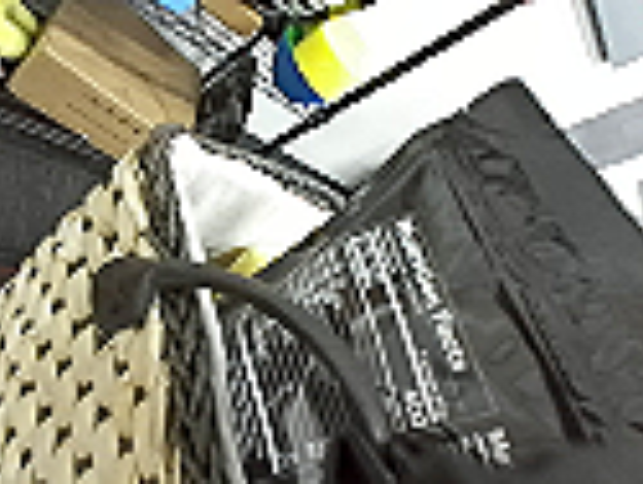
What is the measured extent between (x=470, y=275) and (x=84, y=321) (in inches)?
6.89

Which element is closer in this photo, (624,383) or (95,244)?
(624,383)

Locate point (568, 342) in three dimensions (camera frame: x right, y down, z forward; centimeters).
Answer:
(8.5, 3.5, 16.5)

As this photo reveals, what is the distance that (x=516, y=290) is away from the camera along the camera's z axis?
17.8cm

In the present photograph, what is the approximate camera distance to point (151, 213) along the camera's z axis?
0.673 ft

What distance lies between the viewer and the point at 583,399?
157 mm

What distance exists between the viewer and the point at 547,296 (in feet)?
0.570

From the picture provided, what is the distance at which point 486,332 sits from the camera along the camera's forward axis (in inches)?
6.92

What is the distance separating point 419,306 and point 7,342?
0.216 meters

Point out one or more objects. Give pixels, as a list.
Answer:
- basket (79, 378)

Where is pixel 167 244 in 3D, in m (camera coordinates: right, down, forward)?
(-0.068, 0.001, 0.198)

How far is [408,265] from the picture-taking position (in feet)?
0.650

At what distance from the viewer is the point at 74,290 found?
218 millimetres

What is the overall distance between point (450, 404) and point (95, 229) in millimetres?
181

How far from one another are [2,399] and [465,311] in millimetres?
233

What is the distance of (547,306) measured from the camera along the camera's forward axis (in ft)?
0.565
